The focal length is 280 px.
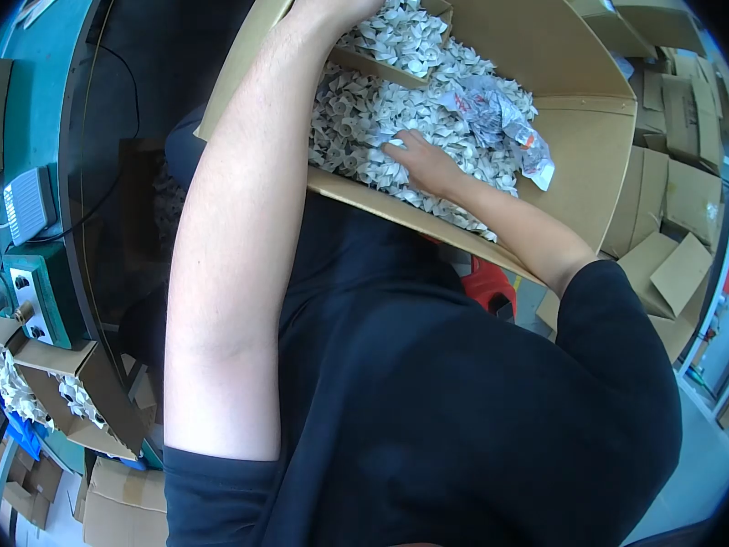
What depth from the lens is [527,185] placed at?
52.8 cm

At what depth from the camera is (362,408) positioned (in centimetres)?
20.1

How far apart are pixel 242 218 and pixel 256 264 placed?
31 millimetres

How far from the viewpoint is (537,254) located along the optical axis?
0.325m

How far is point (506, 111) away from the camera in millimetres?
397

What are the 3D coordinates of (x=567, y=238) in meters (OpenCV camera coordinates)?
(0.267, -0.047, 0.296)

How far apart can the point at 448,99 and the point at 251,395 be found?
1.766 feet

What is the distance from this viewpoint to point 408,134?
43.0 centimetres

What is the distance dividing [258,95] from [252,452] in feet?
0.775

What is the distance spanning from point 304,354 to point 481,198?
33.2 centimetres

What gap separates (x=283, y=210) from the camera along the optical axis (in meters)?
0.171

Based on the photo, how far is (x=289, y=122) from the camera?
15.6 cm

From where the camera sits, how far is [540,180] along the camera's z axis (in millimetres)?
457

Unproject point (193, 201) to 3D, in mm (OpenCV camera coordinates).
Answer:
(-107, -46, 149)

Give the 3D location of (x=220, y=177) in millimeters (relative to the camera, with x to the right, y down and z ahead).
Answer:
(-86, -59, 146)

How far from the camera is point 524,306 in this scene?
1347 millimetres
